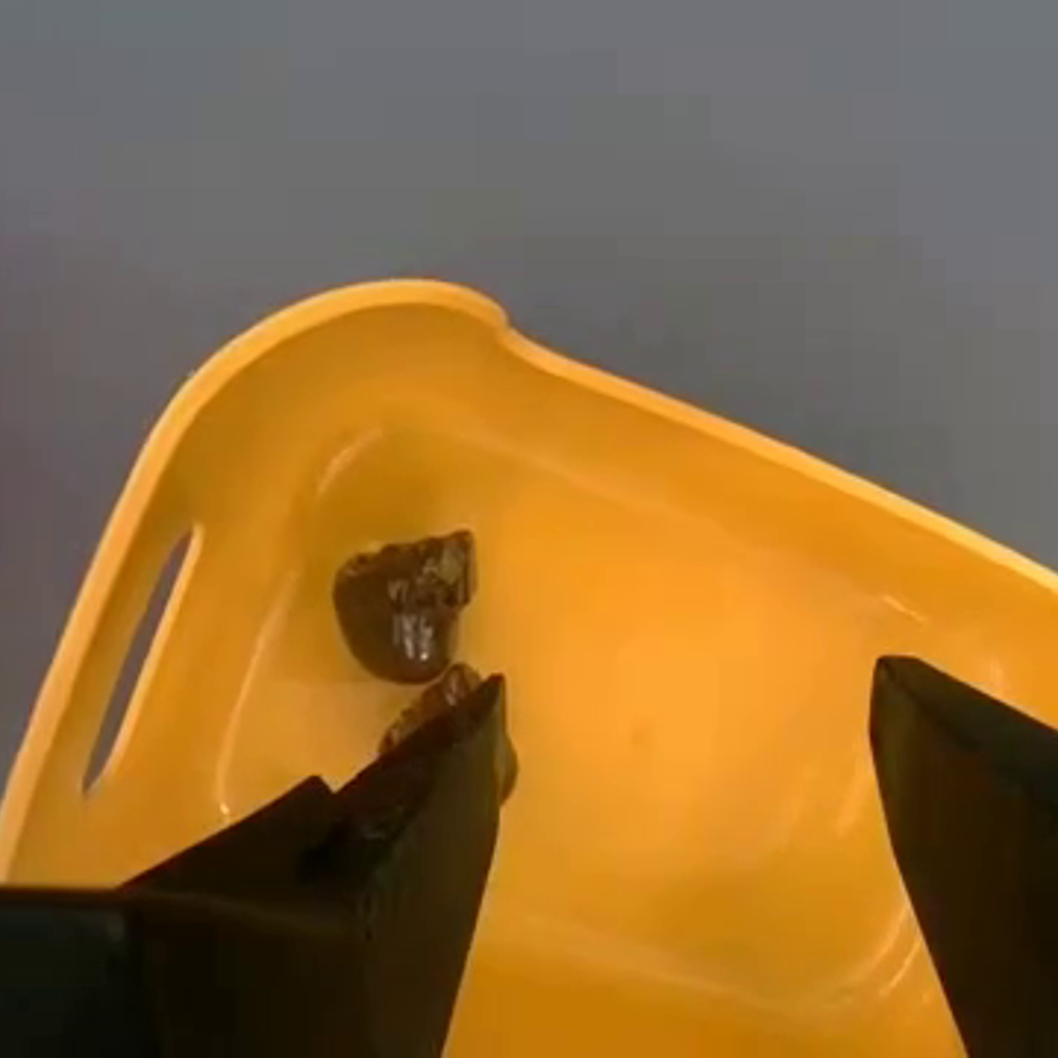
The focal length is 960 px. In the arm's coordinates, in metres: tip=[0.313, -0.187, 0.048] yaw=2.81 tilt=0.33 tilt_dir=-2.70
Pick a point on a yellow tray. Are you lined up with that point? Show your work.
Yellow tray: at (709, 574)
Where the gripper would land: (566, 618)
Error right in the picture ≈ 0.025 m
Error up in the picture ≈ 0.007 m
Picture right, in the arm's axes = (cos(yaw), sin(yaw)) = (cos(2.81), sin(2.81)) = (-0.946, 0.326)
Picture up, in the arm's axes = (-sin(yaw), cos(yaw)) = (-0.326, -0.946)
Move = error right × picture right + error up × picture up = 0.025 × (-0.946, 0.326) + 0.007 × (-0.326, -0.946) = (-0.026, 0.002) m
Goal = tip + move = (0.313, -0.187) + (-0.026, 0.002) = (0.287, -0.185) m
Distance to move = √((-0.026)² + 0.002²) = 0.026 m
Lined up (within 0.02 m)? 0.026 ≥ 0.02, so no
